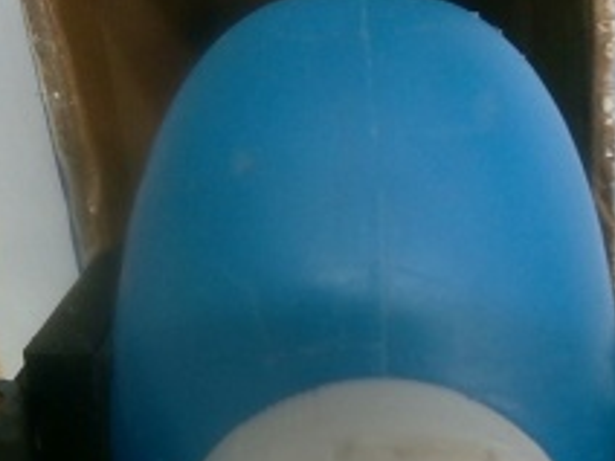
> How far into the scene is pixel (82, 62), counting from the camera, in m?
0.121 meters.
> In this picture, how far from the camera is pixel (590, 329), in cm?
7.3 centimeters.
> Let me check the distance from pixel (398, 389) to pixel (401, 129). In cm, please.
2.9 centimeters.
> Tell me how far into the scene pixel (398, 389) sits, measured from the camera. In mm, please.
62 millimeters.
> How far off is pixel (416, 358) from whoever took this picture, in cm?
6.6 centimeters.
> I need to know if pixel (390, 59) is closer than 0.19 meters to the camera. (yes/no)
Yes.
